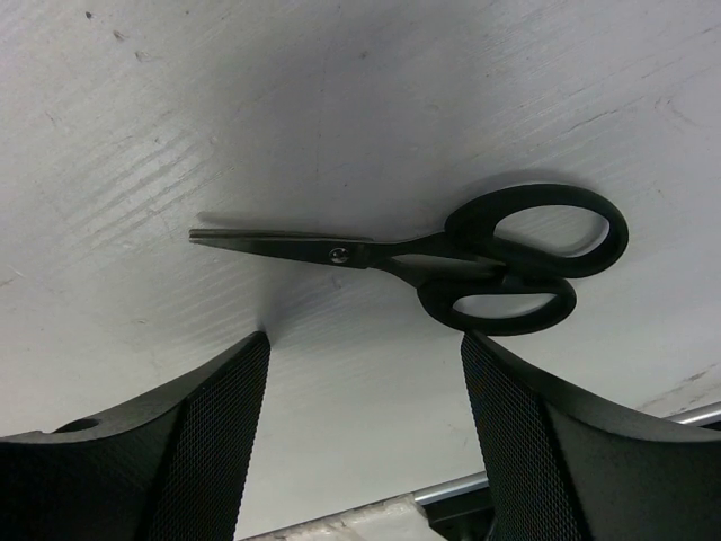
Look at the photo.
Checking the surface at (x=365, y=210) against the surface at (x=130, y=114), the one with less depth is the surface at (x=130, y=114).
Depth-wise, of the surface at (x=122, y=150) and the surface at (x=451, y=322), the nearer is the surface at (x=122, y=150).
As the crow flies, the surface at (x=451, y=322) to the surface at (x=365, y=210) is 5.2 cm.
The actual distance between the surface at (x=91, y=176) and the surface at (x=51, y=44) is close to 2.9 cm.
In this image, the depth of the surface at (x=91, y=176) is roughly 10.5 cm.
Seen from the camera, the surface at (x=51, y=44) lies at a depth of 8.6 cm.
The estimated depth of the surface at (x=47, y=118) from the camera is 9.6 cm.
